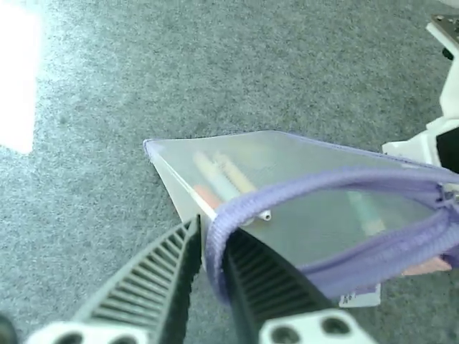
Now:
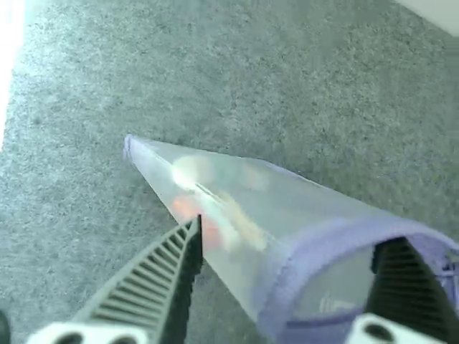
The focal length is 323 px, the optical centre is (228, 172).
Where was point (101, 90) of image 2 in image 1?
[120, 88]
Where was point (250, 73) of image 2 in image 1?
[258, 60]
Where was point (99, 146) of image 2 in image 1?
[122, 139]
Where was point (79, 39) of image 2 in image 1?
[95, 45]
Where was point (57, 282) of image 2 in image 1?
[91, 269]
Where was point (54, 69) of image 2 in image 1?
[75, 74]
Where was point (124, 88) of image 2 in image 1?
[141, 85]
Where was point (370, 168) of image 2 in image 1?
[389, 137]
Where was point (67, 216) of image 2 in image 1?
[97, 205]
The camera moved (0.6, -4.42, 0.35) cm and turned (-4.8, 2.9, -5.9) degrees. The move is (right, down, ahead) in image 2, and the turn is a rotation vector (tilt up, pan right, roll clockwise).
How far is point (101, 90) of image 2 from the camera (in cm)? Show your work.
Match in image 1: (120, 88)
Lens distortion: small
Corrected for the turn = (120, 88) rotated by (4.8, -2.9, 5.9) degrees = (109, 44)
Shift in y = 44 - 90 = -46 px
Pixels from centre = 44 - 172 = -128 px
Depth = (focal length * move down - pixels from centre * move ahead) / shift = (323 * (-4.42) - (-128) * 0.35) / (-46) = (-1427.66 - (-44.8)) / (-46) = -1382.86 / (-46) = 30.1 cm
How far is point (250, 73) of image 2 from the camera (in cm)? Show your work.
Match in image 1: (258, 60)
Lens distortion: small
Corrected for the turn = (258, 60) rotated by (4.8, -2.9, 5.9) degrees = (255, 32)
Shift in y = 32 - 73 = -41 px
Pixels from centre = 32 - 172 = -140 px
Depth = (focal length * move down - pixels from centre * move ahead) / shift = (323 * (-4.42) - (-140) * 0.35) / (-41) = (-1427.66 - (-49)) / (-41) = -1378.66 / (-41) = 33.6 cm
